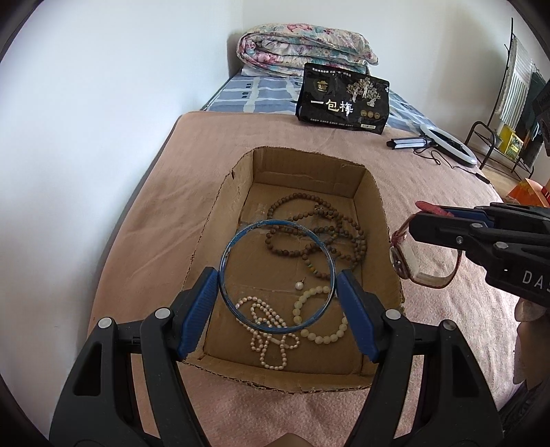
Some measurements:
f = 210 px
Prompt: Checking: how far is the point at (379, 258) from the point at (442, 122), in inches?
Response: Just about 88.0 in.

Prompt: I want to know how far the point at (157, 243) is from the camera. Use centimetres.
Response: Roughly 23.6 cm.

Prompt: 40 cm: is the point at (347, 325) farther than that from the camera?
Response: No.

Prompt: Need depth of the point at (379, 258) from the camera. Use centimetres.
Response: It's about 19.9 cm away.

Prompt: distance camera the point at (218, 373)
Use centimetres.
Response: About 10.5 cm.

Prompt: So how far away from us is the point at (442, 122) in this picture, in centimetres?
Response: 146.6 cm.

